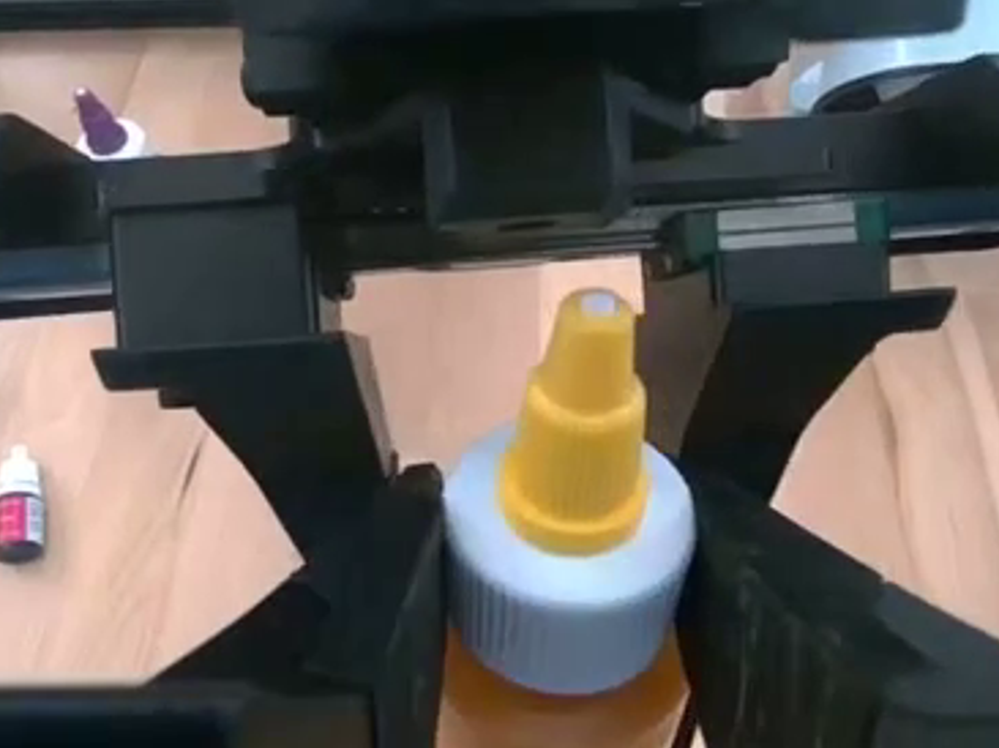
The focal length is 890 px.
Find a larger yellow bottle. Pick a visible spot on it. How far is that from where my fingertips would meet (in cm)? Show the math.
Where the fingertips would meet: pixel (546, 524), depth ≈ 10.9 cm
Larger yellow bottle: pixel (566, 500), depth ≈ 8.5 cm
Forward = object depth - fingertip depth = 8.5 - 10.9 = -2.4 cm
Right of the fingertips ≈ 0.0 cm
Down from the fingertips ≈ -0.6 cm
Straight-line distance = √(forward² + right² + down²) = √((-2.4)² + 0.0² + (-0.6)²) = 2.5 cm
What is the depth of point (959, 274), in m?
0.398
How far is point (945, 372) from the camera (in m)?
0.373
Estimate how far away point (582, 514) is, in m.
0.086
